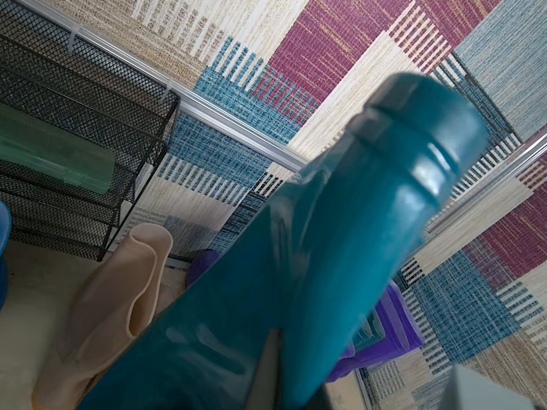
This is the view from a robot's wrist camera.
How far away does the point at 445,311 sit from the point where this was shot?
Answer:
About 805 millimeters.
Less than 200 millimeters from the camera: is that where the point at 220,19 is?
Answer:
No.
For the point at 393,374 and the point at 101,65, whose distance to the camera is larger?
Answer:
The point at 393,374.
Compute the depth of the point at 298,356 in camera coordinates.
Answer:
About 75 millimeters.
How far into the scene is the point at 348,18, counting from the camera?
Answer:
About 440 millimeters.
